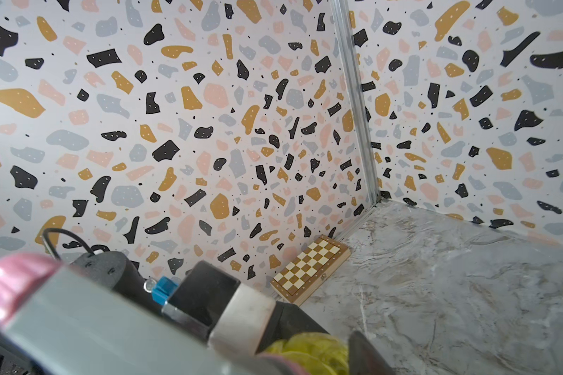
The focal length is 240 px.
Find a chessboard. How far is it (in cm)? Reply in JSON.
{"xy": [323, 256], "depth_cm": 74.3}
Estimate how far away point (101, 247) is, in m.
0.53
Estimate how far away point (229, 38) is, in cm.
56.6
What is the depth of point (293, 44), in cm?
64.2
